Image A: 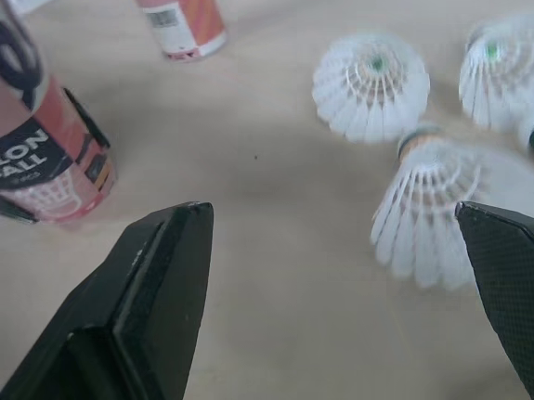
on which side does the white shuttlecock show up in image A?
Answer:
Right.
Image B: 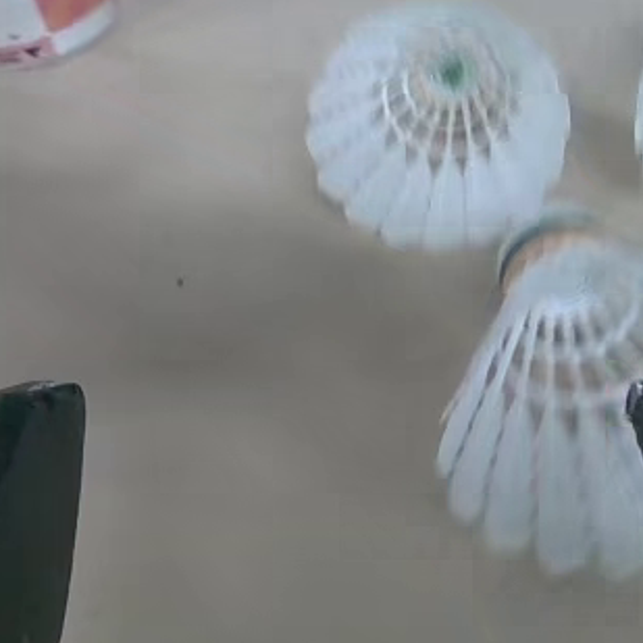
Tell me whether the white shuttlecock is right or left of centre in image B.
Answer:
Right.
